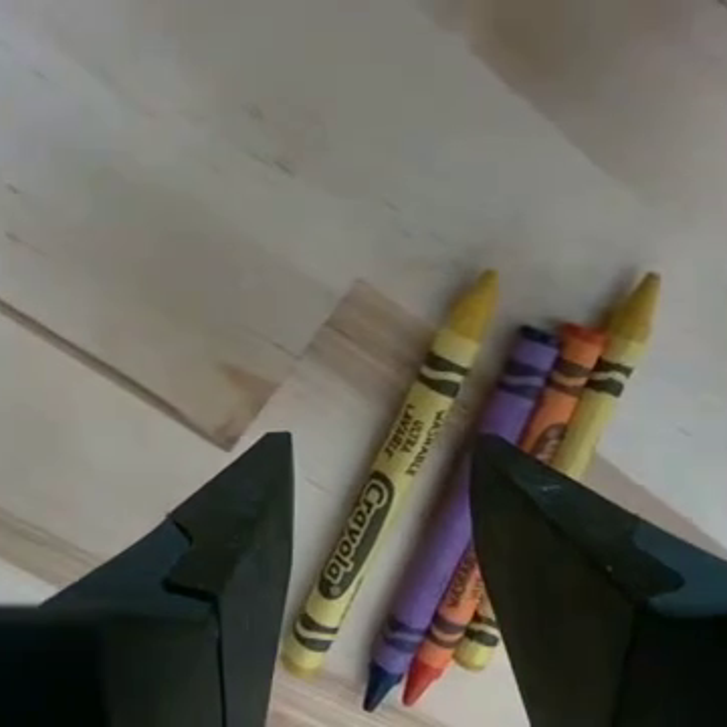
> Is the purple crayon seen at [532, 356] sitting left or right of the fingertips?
right
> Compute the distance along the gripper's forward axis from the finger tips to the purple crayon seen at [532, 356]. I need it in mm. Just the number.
24
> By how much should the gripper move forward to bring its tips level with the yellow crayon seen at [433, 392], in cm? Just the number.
2.1
